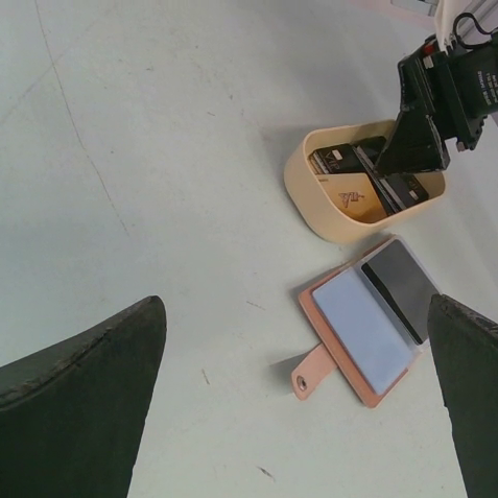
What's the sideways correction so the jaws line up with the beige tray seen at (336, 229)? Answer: Right: 3 cm
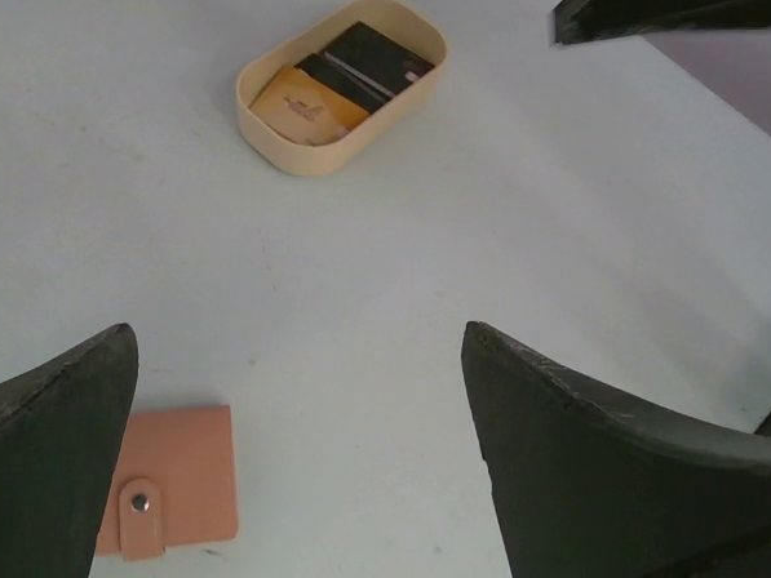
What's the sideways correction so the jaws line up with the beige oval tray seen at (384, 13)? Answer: Right: 7 cm
